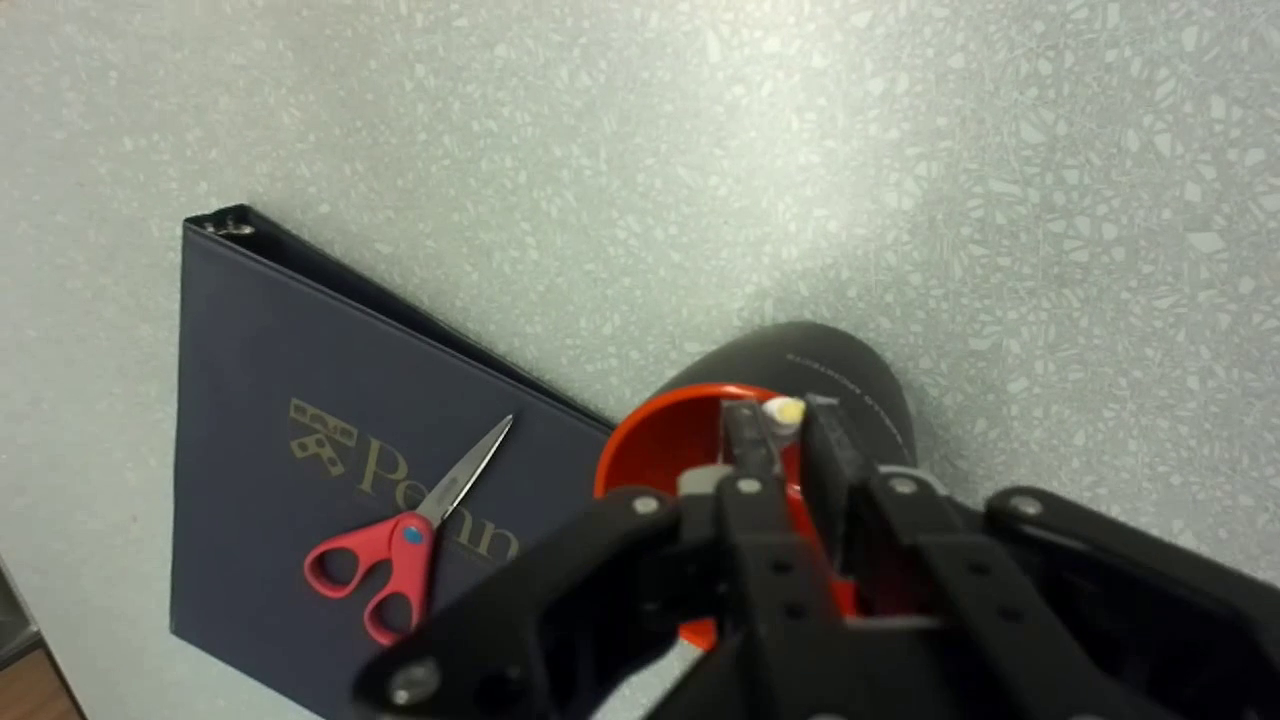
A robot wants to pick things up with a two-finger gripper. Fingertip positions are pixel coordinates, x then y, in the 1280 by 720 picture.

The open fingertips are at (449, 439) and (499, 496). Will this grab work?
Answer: No

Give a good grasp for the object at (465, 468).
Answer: [[390, 491], [462, 563]]

